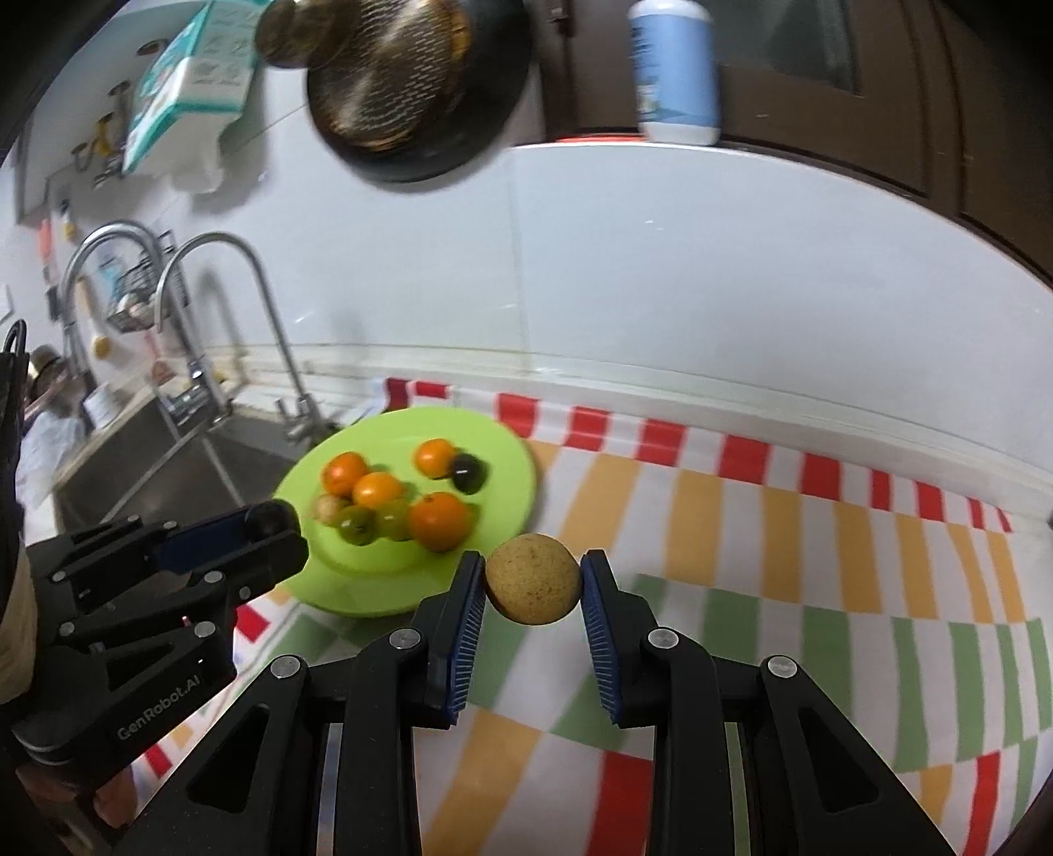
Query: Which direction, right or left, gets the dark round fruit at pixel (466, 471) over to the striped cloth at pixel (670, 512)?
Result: right
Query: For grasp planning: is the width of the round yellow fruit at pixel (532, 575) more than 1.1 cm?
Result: Yep.
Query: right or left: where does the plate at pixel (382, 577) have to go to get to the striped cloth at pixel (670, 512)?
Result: right
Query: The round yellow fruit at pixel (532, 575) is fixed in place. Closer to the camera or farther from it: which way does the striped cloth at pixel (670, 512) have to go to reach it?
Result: closer
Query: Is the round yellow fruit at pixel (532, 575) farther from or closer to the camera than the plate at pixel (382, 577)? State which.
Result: closer
